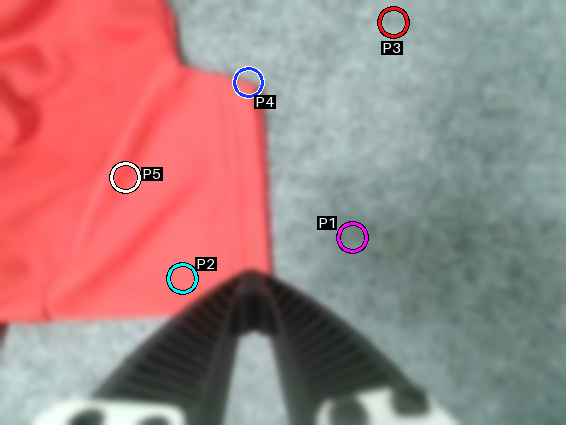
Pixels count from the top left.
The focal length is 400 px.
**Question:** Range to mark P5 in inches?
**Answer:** 7.4

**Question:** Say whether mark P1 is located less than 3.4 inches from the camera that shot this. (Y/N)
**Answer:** N.

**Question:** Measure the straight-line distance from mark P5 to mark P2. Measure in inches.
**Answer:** 2.2

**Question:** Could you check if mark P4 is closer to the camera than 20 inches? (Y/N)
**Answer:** Y.

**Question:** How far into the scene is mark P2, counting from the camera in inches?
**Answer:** 7.3

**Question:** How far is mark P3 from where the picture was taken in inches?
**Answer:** 7.3

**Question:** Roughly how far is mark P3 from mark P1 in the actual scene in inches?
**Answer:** 4.0

